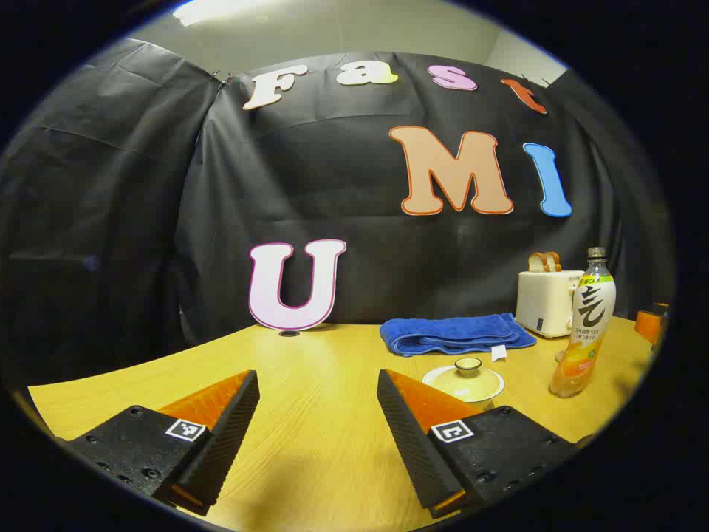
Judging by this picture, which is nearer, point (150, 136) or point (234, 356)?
point (234, 356)

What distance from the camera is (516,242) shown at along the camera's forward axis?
592 mm

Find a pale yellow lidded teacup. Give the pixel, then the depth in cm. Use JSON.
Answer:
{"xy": [464, 380], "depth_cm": 17.5}

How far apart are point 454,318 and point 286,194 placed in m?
0.637

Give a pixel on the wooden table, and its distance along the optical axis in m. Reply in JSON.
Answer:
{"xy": [307, 369], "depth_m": 0.347}

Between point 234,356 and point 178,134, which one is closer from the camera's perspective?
point 234,356

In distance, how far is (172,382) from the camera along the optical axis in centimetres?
22.1

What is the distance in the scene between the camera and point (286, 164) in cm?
67.1

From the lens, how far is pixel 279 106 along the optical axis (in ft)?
2.109

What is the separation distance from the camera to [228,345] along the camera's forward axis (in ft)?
1.381

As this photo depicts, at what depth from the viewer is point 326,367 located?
0.360 metres

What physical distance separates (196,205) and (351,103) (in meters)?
0.635

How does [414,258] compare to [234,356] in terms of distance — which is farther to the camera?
[414,258]

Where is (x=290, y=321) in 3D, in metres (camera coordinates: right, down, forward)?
(-0.167, 0.169, 0.596)

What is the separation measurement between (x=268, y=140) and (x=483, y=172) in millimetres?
699

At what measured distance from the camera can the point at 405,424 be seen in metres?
0.080

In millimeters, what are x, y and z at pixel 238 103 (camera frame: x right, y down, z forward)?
(-430, -754, 652)

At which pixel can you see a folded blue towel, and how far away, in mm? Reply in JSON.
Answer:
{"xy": [454, 333], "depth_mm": 458}

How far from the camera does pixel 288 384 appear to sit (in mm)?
288

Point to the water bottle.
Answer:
[584,323]

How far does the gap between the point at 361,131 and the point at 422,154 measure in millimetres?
201
